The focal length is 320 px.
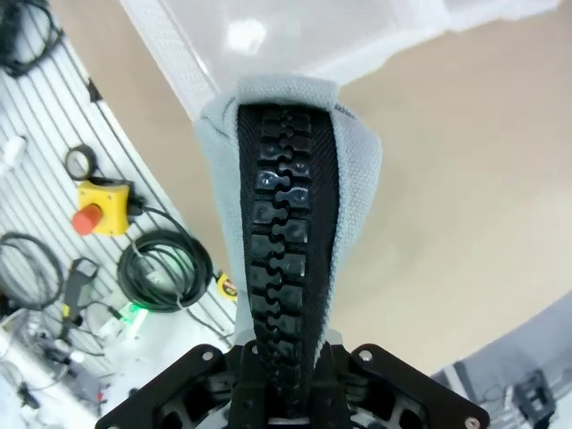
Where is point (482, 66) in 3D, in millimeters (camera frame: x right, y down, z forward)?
(208, -165, 273)

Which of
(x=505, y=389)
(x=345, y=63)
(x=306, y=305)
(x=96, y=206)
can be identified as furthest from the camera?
(x=505, y=389)

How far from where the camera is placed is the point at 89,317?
57.3 cm

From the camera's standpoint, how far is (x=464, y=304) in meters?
0.41

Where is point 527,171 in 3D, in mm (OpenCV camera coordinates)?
(302, -63, 324)

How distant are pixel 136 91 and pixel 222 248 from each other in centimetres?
19.7

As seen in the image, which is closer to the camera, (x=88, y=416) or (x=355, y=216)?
(x=355, y=216)

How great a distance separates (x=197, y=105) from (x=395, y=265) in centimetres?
28.6

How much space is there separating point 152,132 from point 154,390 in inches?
11.12

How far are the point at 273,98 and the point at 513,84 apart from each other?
1.148ft

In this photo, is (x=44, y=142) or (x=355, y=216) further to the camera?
(x=44, y=142)

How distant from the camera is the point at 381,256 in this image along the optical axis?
0.37 meters

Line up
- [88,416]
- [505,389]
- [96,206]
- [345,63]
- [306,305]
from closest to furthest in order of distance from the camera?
[306,305] < [345,63] < [96,206] < [88,416] < [505,389]

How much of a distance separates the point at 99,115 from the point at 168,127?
21.5 cm

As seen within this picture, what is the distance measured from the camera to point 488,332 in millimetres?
445

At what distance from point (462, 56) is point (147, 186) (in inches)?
18.27

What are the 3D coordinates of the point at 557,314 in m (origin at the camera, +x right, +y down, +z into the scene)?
(2.037, 0.699, 1.749)

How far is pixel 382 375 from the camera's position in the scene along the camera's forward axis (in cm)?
8.8

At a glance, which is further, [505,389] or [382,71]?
[505,389]

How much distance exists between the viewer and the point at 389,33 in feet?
0.86

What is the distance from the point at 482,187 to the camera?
334 millimetres

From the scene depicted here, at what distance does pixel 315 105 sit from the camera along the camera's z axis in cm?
8.0

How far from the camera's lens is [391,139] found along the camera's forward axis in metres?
0.31
